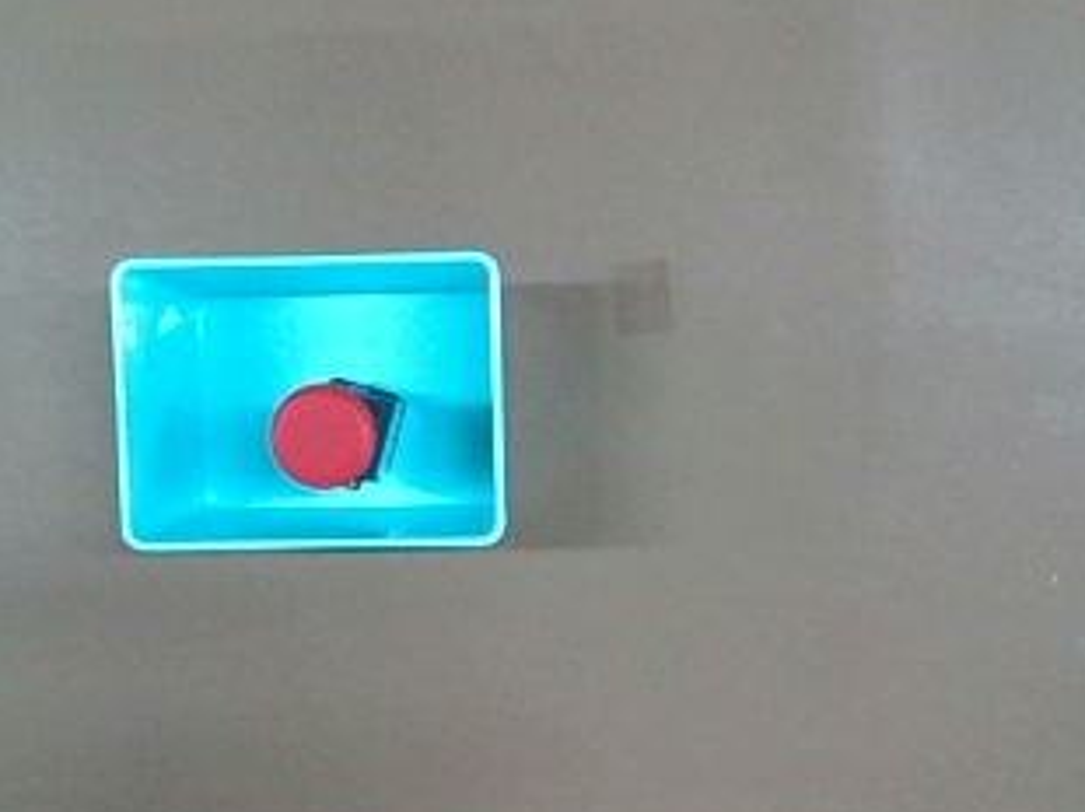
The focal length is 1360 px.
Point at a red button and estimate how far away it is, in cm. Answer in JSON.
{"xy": [327, 439], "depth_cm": 46.6}
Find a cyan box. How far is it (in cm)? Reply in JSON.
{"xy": [306, 278], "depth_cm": 52.3}
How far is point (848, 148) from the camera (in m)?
0.56
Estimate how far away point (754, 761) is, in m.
0.58
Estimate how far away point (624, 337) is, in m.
0.56
